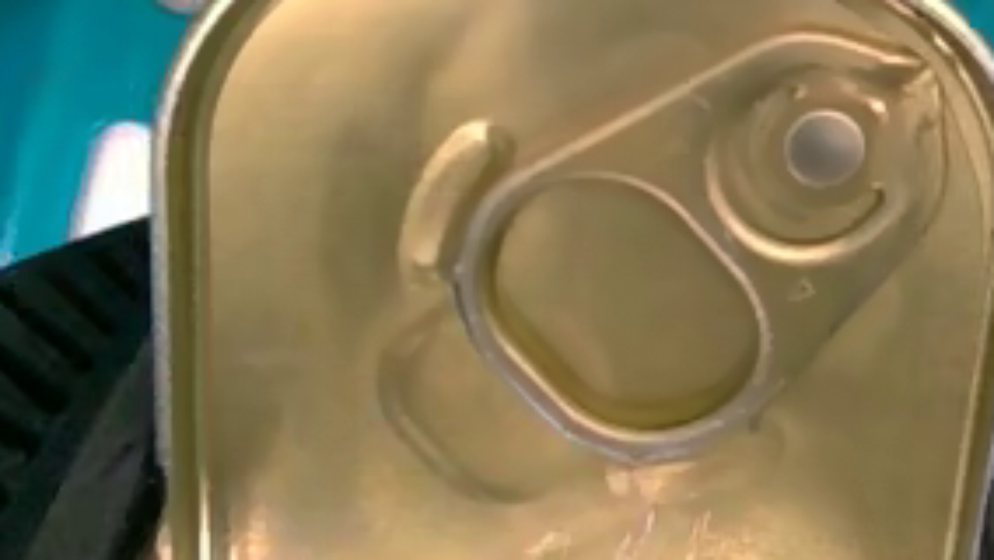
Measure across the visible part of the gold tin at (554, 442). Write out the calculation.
Physical span ≈ 5.6 cm
Opposite edges: (162, 442), (988, 442)
Span in the image = 988 - 162 = 826 px
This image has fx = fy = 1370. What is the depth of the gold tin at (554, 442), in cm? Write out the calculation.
Distance = focal length · physical span / span in the image = 1370 · 5.6 / 826 = 9.3 cm
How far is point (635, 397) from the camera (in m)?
0.093
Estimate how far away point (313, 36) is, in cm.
8.8
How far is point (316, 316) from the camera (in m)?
0.092
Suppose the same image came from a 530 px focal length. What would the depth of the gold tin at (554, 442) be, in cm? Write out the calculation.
Distance = focal length · physical span / span in the image = 530 · 5.6 / 826 = 3.6 cm
